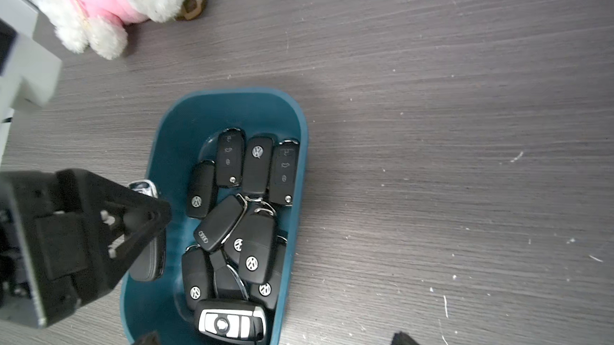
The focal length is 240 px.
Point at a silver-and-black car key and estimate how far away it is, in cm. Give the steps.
Position in the image: (196, 264)
Edge pixels: (182, 278), (212, 276)
Apparent size = sqrt((212 - 182)**2 + (278 - 276)**2) = 30 px
Physical size ~ 3.5 cm
Distance from the camera = focal length * physical size / apparent size = 240 * 3.5 / 30 = 28.0 cm
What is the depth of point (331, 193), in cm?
25.4
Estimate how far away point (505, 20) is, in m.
0.227
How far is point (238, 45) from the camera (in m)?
0.324
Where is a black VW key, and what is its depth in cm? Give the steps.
Position in the image: (286, 152)
Edge pixels: (279, 204), (286, 141)
Apparent size = sqrt((286 - 279)**2 + (204 - 141)**2) = 63 px
Physical size ~ 6.4 cm
Distance from the camera = focal length * physical size / apparent size = 240 * 6.4 / 63 = 24.4 cm
